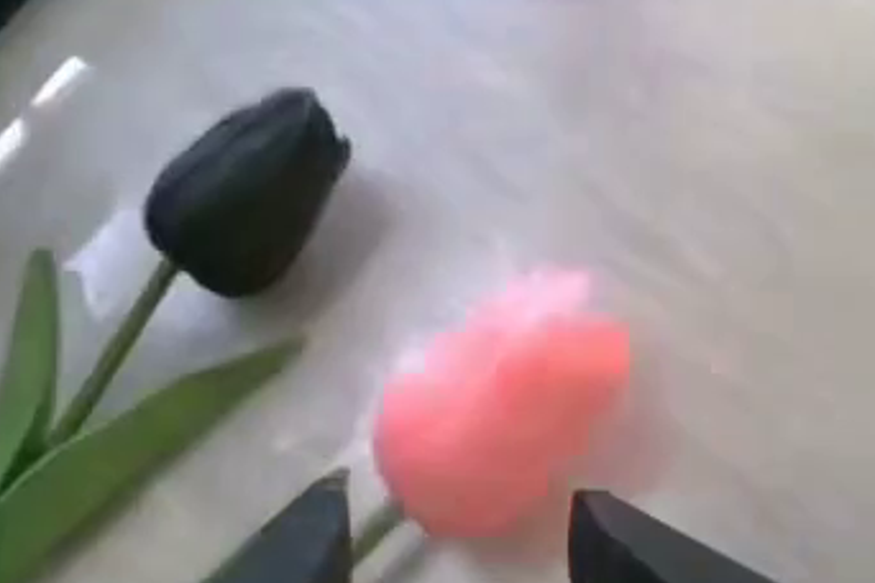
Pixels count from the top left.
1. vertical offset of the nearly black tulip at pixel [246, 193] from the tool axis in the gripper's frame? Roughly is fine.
up 3 cm
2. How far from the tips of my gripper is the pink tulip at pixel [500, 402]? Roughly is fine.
3 cm
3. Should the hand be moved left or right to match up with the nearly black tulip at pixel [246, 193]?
left
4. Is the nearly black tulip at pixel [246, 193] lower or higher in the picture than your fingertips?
higher
